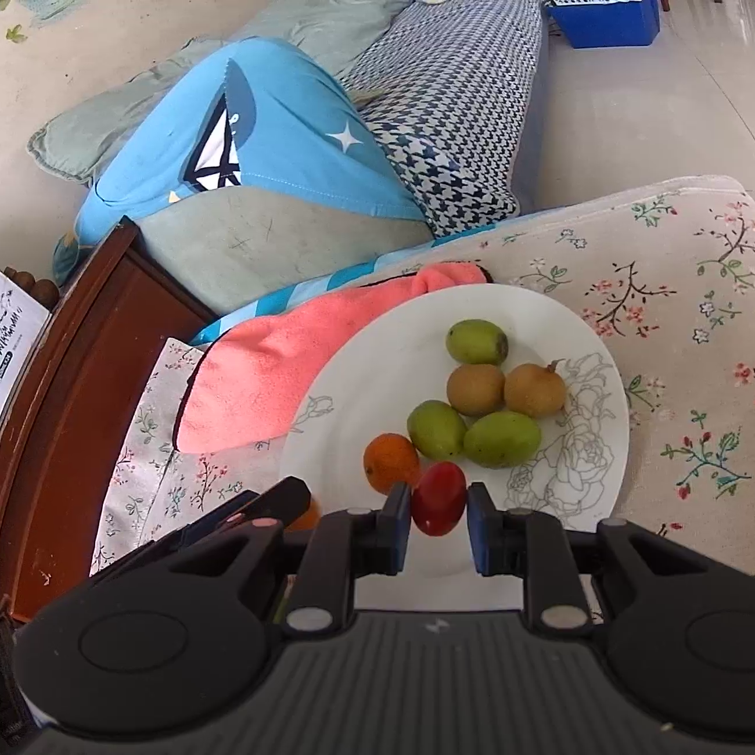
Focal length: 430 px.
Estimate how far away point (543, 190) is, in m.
0.83
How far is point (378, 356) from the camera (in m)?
0.28
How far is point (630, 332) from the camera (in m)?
0.22
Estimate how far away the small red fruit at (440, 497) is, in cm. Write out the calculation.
Physical size ≈ 2.4 cm
Endpoints: (421, 531), (458, 467)
Size in the image = √((458 − 421)² + (531 − 467)²) = 74 px
Depth = focal length × physical size / size in the image = 430 × 2.4 / 74 = 13.9 cm
